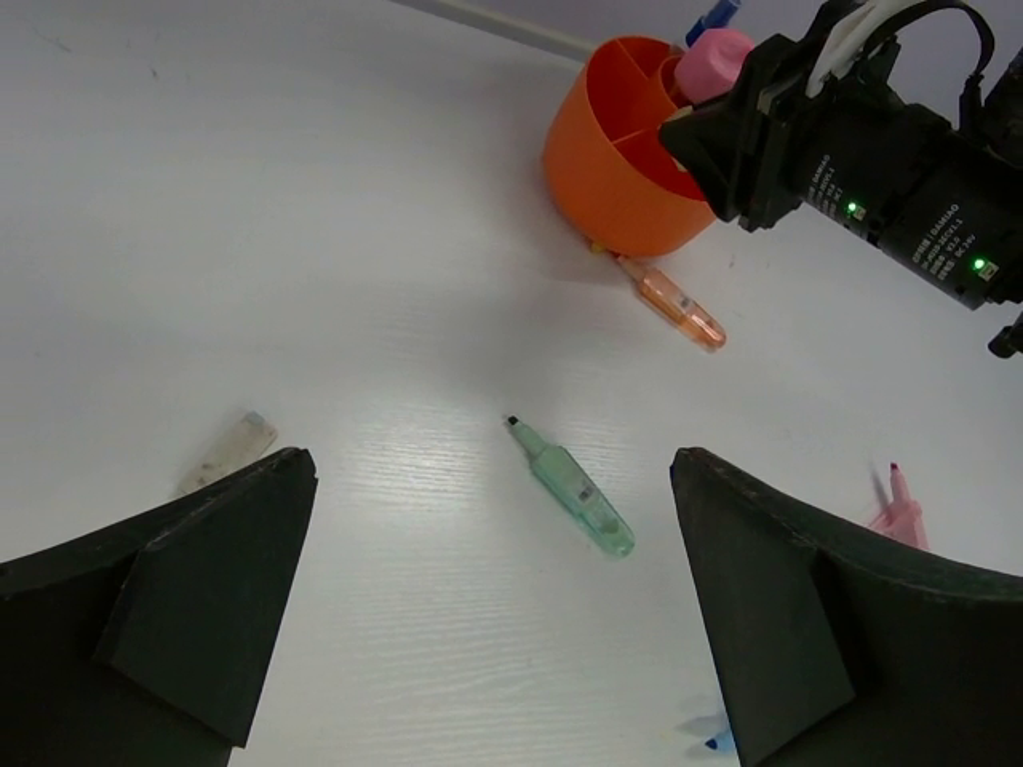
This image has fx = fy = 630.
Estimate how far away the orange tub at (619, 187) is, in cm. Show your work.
Actual size ≈ 14.7 cm
Opposite edges: (596, 50), (643, 255)
Apparent size = sqrt((643 - 596)^2 + (255 - 50)^2) = 210 px
Depth = focal length * actual size / apparent size = 630 * 14.7 / 210 = 44.1 cm
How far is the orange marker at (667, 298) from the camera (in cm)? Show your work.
Actual size ≈ 10.9 cm
Opposite edges: (619, 256), (721, 346)
Apparent size = sqrt((721 - 619)^2 + (346 - 256)^2) = 136 px
Depth = focal length * actual size / apparent size = 630 * 10.9 / 136 = 50.5 cm
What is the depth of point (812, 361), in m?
0.55
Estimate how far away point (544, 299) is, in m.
0.46
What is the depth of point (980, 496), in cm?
57.2
